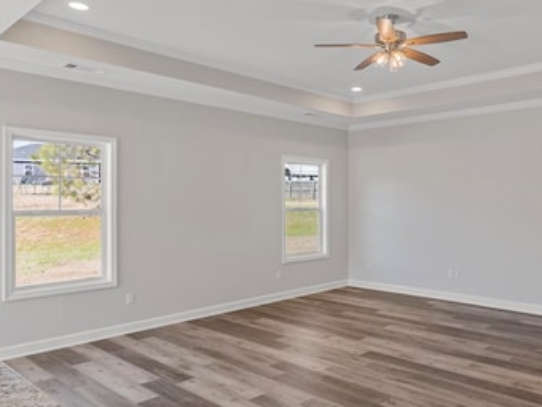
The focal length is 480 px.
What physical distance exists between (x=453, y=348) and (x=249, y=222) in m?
3.25

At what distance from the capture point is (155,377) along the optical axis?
419cm

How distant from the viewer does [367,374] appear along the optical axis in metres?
3.95

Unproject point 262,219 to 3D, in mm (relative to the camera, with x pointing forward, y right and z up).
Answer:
(6832, -77, -222)

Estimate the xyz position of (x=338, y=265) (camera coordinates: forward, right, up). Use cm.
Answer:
(782, 115, -103)

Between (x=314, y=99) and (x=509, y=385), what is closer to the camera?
(x=509, y=385)

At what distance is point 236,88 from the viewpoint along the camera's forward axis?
5.65 meters

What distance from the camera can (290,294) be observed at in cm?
715

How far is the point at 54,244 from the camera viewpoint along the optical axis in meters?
5.36

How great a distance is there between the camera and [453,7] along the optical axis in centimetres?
348

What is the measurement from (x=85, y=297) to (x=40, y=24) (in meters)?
2.66

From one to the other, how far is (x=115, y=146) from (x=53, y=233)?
1083mm

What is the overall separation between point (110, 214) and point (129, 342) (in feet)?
4.46

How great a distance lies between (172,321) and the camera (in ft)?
19.6

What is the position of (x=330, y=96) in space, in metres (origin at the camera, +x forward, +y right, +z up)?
(6.62, 0.87, 1.50)

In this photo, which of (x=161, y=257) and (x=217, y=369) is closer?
(x=217, y=369)

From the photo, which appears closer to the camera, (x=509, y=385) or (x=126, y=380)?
(x=509, y=385)

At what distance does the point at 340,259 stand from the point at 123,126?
3960 millimetres

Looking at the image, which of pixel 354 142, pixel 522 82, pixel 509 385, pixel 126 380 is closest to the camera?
pixel 509 385

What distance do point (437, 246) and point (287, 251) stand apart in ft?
7.30

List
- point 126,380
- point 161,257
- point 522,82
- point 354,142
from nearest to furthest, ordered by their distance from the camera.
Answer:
point 126,380
point 522,82
point 161,257
point 354,142

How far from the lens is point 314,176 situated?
7.65 metres

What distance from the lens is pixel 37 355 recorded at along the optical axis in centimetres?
500
